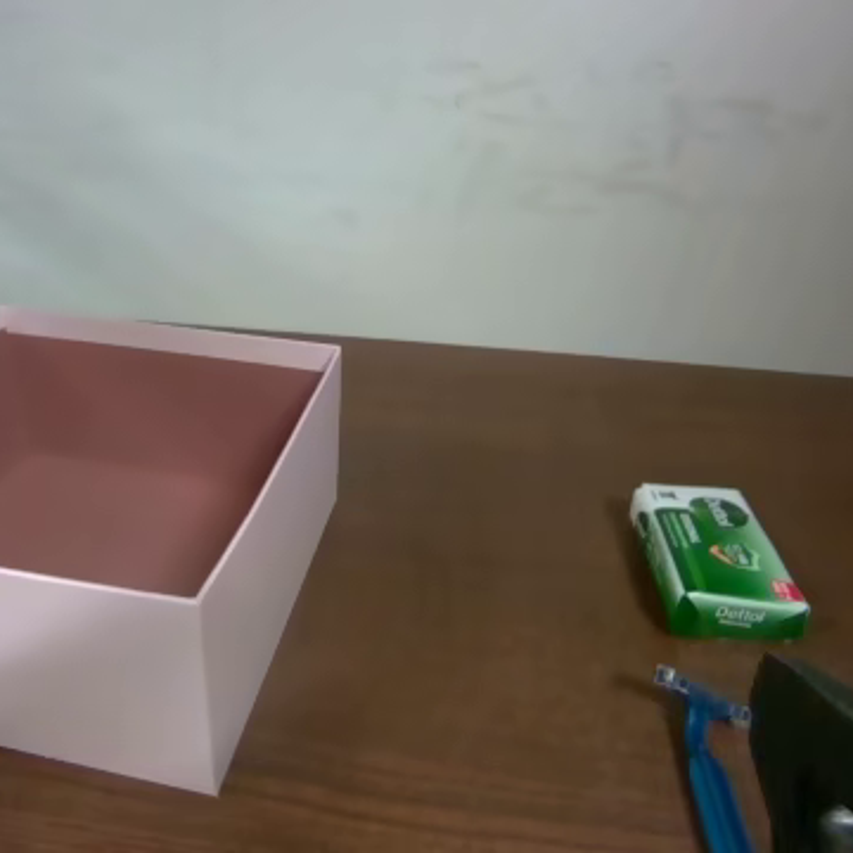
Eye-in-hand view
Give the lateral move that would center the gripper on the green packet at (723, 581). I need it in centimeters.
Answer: Right by 16.8 cm
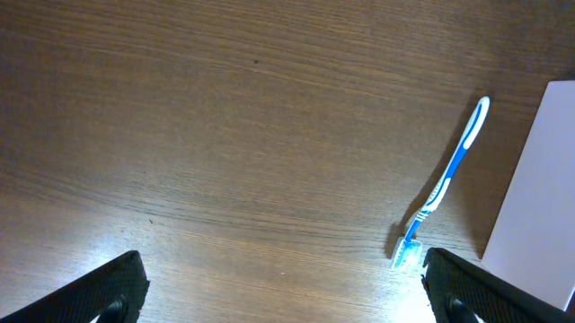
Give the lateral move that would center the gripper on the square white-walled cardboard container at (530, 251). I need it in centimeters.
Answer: Right by 20.1 cm
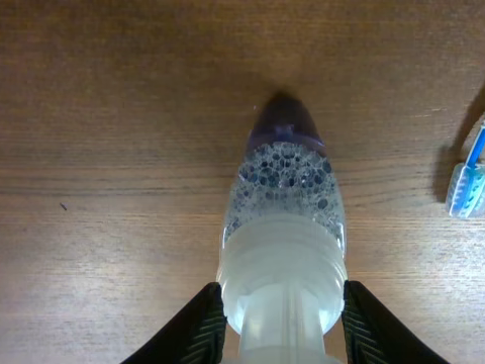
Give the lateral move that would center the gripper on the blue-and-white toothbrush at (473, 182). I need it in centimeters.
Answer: Right by 11.7 cm
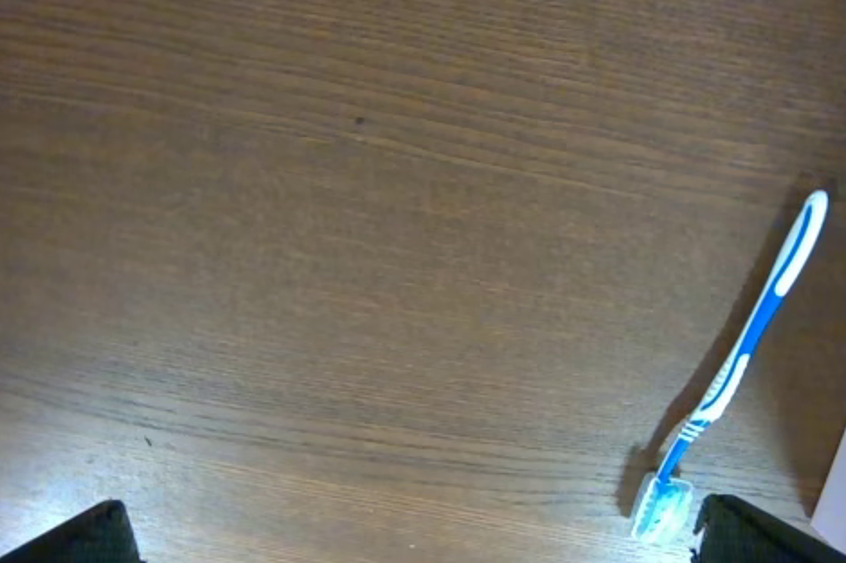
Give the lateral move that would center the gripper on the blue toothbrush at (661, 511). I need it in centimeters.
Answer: Right by 12.3 cm
